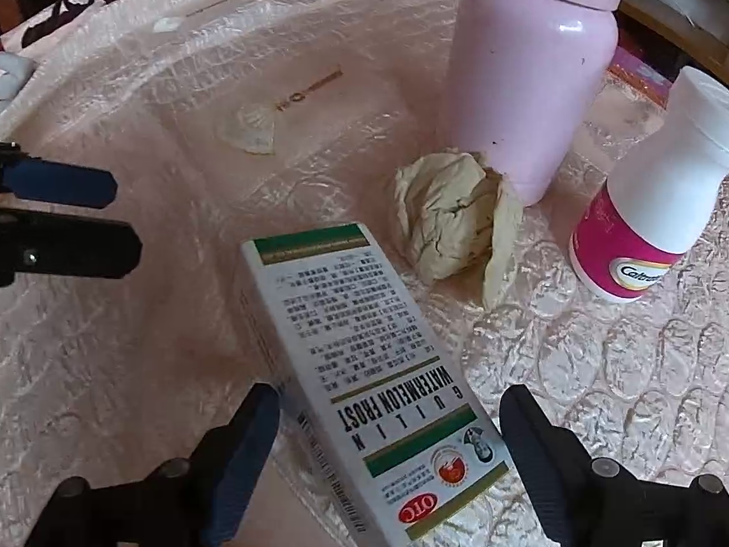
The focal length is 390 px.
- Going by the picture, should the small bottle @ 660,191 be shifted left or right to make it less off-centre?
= left
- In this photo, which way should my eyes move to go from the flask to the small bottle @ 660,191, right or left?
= right
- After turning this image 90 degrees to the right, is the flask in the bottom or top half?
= bottom
